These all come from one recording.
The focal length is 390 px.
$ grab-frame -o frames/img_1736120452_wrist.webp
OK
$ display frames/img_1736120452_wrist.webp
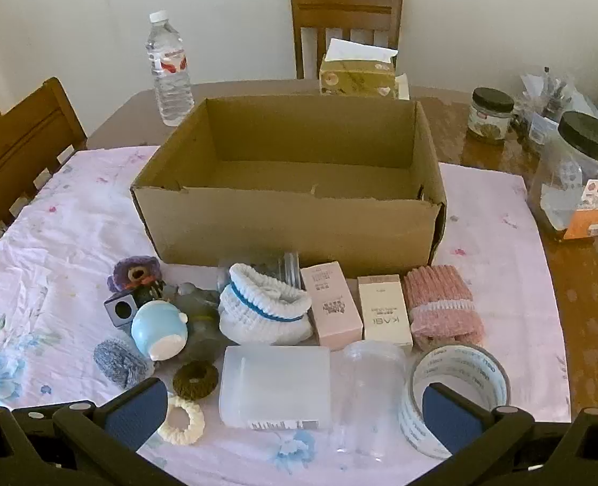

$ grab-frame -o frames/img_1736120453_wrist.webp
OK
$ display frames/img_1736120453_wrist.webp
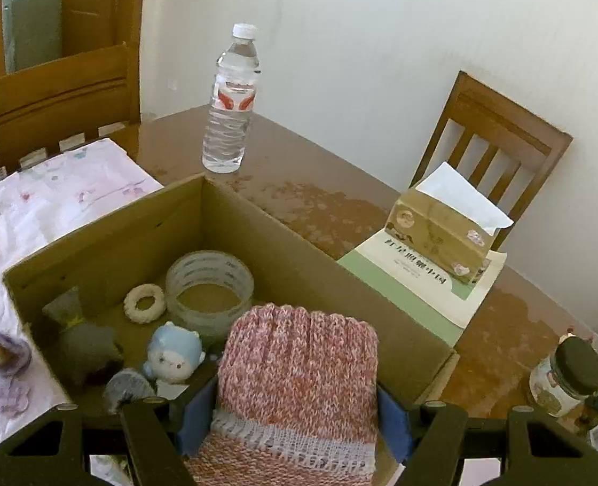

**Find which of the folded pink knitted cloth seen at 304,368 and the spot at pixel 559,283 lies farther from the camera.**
I think the spot at pixel 559,283.

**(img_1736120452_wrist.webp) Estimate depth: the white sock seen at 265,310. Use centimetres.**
Close to 29.9 centimeters.

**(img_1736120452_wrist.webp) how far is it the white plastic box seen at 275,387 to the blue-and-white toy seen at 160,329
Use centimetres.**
It's about 10.3 centimeters.

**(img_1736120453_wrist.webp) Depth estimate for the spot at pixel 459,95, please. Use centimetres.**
About 107.0 centimeters from the camera.

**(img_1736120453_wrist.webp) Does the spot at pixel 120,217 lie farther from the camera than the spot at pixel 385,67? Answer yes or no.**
no

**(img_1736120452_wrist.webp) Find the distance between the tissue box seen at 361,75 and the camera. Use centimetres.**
65.2 centimeters, roughly.

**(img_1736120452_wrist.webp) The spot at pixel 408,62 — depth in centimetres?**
Maybe 133.2 centimeters.

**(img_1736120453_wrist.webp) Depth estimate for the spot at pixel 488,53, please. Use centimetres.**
About 98.5 centimeters from the camera.

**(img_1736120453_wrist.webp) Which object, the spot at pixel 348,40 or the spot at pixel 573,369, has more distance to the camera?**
I'd go with the spot at pixel 348,40.

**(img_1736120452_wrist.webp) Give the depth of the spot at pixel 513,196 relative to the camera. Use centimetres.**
50.1 centimeters, roughly.

